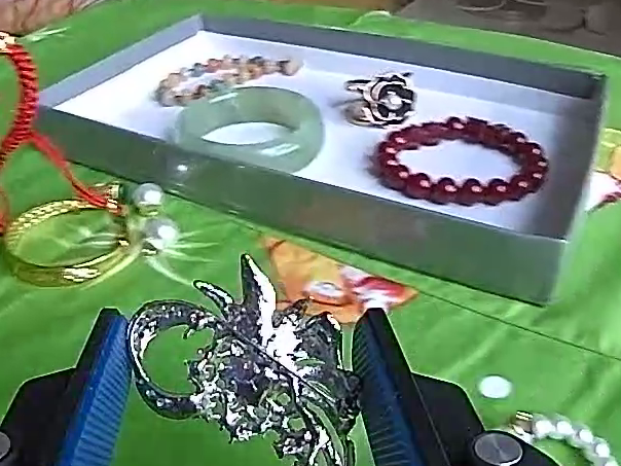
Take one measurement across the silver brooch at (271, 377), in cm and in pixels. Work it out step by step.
True span ≈ 2.9 cm
Edges: (227, 432), (322, 315)
Span in pixels = √((322 - 227)² + (432 - 315)²) = 151 px
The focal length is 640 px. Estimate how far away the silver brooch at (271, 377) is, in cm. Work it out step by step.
Depth = focal length × true span / span in pixels = 640 × 2.9 / 151 = 12.3 cm
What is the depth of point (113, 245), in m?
0.28
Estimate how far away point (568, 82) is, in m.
0.33
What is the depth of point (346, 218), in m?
0.25
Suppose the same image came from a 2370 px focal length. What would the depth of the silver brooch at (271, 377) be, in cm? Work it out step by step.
Depth = focal length × true span / span in pixels = 2370 × 2.9 / 151 = 45.5 cm
